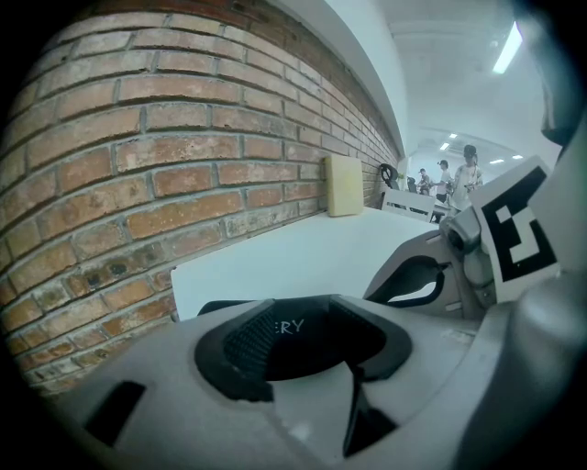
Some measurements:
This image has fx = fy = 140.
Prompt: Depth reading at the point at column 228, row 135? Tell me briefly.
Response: About 9.1 inches.

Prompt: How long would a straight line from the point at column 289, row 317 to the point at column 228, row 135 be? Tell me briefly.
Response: Around 12.7 inches.

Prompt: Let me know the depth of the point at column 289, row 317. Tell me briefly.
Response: 4.0 inches.

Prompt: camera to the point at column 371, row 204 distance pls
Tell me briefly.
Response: 45.3 inches or so.

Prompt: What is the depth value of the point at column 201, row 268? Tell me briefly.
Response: About 9.0 inches from the camera.

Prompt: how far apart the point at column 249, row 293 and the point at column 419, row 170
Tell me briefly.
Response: roughly 135.5 inches

